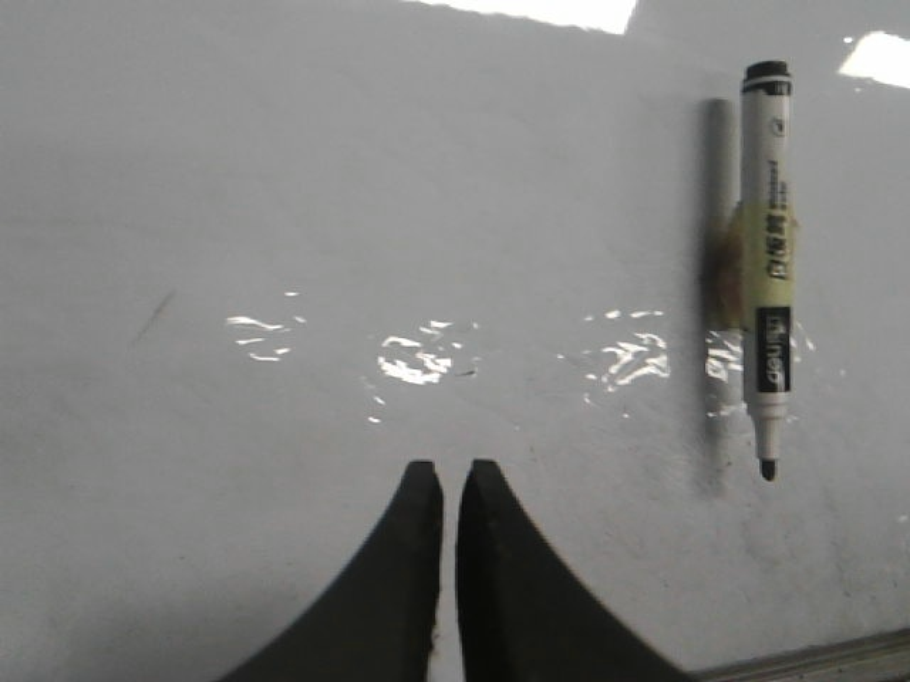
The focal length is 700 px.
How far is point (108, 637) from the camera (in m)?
0.190
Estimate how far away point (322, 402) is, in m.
0.207
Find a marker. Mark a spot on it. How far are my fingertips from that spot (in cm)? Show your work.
Where the fingertips would meet: at (453, 511), depth: about 11.6 cm
Marker: at (765, 192), depth: about 23.0 cm
Forward = object depth - fingertip depth = 23.0 - 11.6 = 11.4 cm
Right of the fingertips: about 10.1 cm
Down from the fingertips: about -7.2 cm
Straight-line distance = sqrt(forward^2 + right^2 + down^2) = sqrt(11.4^2 + 10.1^2 + (-7.2)^2) = 16.8 cm
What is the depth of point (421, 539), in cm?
8.7
